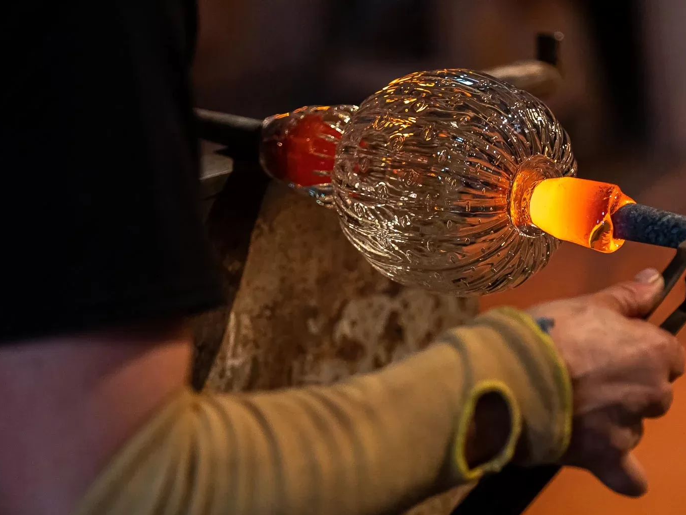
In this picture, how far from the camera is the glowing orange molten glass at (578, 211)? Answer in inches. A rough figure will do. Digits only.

24

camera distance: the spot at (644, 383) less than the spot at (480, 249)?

Yes.

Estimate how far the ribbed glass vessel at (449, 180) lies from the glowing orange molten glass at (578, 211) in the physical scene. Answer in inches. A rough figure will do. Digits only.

4

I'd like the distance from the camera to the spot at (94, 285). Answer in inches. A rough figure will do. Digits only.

18

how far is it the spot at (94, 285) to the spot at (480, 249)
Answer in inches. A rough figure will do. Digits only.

12

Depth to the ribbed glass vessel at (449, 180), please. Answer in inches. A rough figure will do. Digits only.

26

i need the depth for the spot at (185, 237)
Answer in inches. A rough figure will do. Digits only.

19

